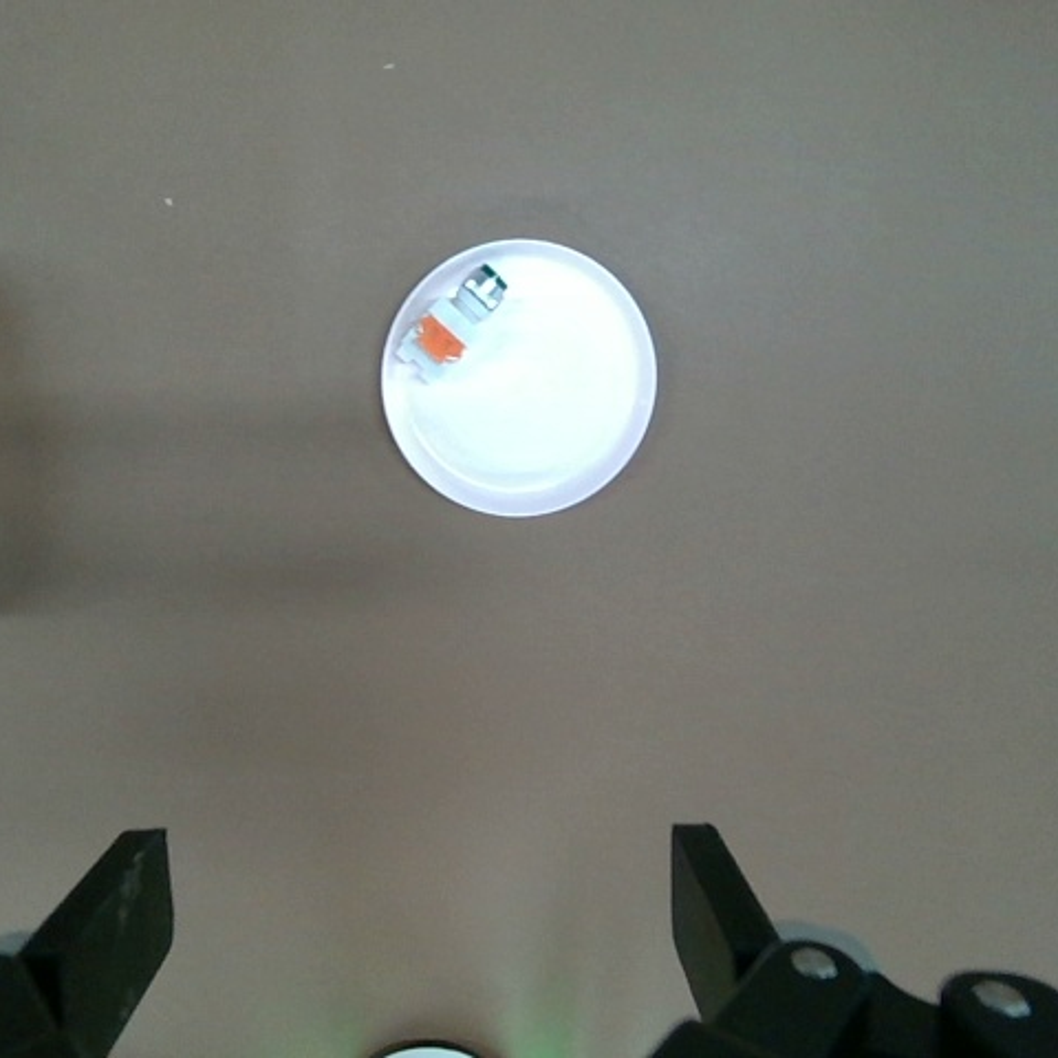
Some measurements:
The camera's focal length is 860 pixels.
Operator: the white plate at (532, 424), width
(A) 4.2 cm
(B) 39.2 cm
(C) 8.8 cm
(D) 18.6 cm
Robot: D
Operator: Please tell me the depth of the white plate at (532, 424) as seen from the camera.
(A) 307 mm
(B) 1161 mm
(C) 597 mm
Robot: C
